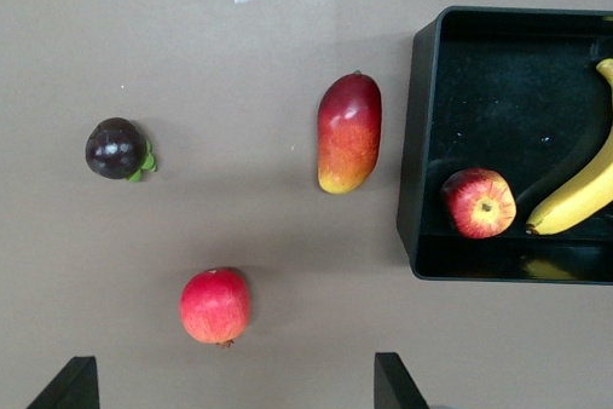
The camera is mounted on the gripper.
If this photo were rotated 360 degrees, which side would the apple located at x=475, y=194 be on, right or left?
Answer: right
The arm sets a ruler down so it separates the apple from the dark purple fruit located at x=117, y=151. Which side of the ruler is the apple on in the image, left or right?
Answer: right
